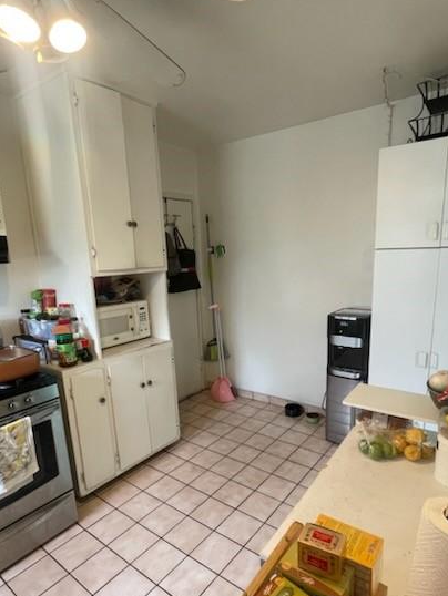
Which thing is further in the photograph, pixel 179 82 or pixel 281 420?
pixel 281 420

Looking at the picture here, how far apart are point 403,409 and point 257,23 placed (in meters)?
1.81

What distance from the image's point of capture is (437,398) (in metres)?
1.20

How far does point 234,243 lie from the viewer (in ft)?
11.7

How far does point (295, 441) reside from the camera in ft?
8.95

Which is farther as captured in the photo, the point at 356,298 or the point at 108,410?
the point at 356,298

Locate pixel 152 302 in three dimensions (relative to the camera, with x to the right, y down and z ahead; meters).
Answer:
(-0.55, 0.06, 2.76)

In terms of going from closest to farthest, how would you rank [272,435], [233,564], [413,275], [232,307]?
[233,564] < [413,275] < [272,435] < [232,307]

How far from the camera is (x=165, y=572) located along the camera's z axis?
1603mm

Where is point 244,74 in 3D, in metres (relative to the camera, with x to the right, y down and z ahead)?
(0.13, -1.29, 2.18)

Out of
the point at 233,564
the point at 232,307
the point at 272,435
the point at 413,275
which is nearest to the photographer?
the point at 233,564

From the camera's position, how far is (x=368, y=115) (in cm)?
266

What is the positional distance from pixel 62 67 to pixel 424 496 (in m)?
2.60

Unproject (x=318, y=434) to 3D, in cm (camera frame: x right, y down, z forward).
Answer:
(80, 117, 281)

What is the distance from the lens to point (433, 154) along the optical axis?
6.65 ft

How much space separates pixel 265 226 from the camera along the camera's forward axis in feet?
10.8

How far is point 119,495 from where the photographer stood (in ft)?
7.20

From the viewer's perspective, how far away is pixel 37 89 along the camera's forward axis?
2280mm

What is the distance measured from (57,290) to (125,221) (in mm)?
676

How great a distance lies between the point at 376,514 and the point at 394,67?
2.31 m

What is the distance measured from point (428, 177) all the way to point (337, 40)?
87 centimetres

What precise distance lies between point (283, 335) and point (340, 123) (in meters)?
1.81

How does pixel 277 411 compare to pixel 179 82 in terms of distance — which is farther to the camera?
pixel 277 411
